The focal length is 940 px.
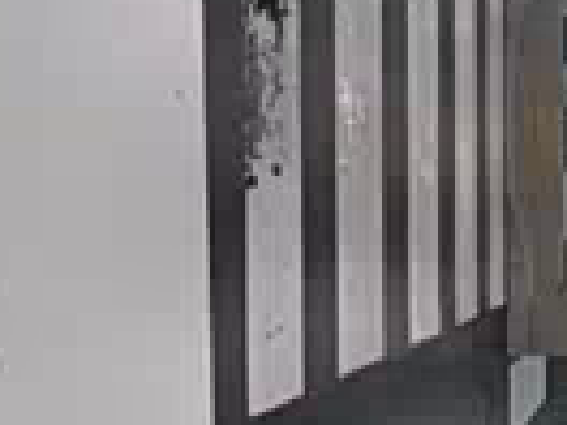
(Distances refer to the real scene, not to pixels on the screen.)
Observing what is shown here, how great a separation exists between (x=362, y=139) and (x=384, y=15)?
56.8 cm

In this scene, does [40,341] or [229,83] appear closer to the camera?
[40,341]

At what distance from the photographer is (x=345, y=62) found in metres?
3.289

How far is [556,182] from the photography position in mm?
7361

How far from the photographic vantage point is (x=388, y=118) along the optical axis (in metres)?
3.778

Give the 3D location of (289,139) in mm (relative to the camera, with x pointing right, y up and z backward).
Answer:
(11, 213, -2794)

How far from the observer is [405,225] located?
3.993 meters

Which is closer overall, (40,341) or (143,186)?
(40,341)

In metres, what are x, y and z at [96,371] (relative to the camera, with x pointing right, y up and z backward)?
(-0.100, -0.085, -0.488)

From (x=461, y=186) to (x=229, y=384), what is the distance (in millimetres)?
2941

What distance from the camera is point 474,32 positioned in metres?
5.419

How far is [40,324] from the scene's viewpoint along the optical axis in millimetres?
444

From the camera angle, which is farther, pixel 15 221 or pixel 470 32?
pixel 470 32

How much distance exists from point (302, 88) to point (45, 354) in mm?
2502

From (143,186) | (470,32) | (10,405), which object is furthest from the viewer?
(470,32)

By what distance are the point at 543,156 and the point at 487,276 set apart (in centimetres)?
177.2

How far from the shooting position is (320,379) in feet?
9.825

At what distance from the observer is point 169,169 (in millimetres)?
568

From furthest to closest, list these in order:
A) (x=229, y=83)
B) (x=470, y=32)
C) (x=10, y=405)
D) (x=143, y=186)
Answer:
(x=470, y=32) > (x=229, y=83) > (x=143, y=186) > (x=10, y=405)

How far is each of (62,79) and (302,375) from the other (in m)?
2.465

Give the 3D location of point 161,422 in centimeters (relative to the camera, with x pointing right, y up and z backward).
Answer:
(-7.4, -12.6, -54.8)

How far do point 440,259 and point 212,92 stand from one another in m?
2.461

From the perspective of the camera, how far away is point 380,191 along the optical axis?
3.640 metres
